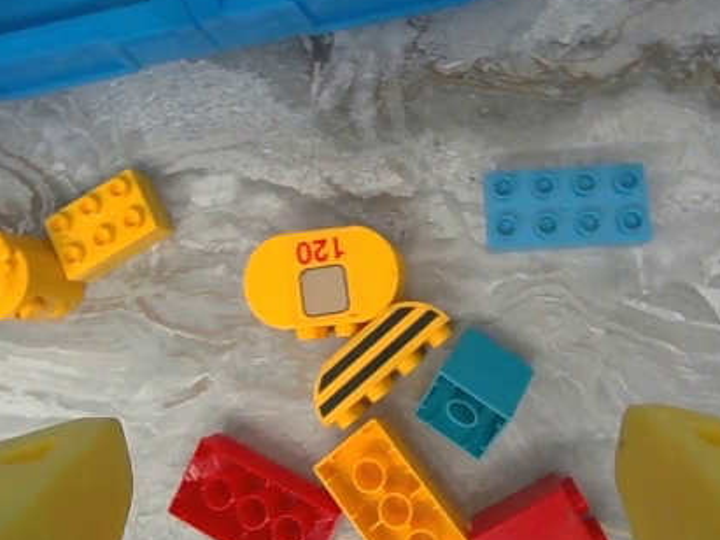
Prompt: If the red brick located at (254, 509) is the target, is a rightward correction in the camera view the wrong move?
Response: Yes

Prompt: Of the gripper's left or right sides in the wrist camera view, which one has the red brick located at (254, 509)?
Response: Left

